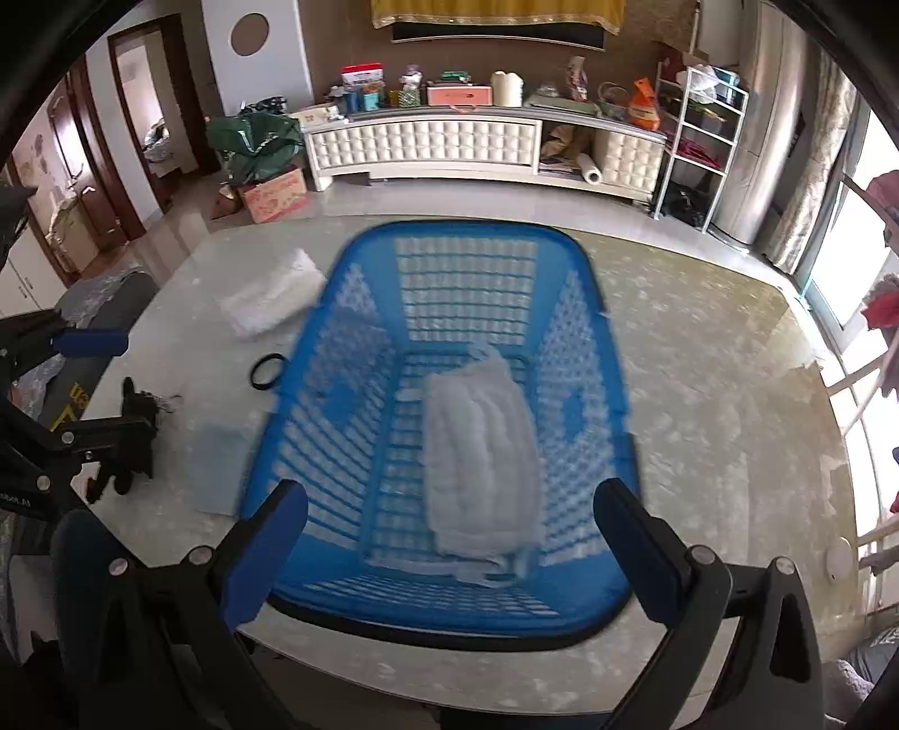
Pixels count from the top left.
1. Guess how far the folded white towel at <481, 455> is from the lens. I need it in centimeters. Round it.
Roughly 30 cm.
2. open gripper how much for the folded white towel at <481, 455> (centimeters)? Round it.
Looks like 10 cm.
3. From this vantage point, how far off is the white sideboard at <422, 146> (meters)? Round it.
The camera is 1.38 m from the white sideboard at <422, 146>.
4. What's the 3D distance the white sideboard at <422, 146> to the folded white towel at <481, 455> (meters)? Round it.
Somewhere around 1.65 m.
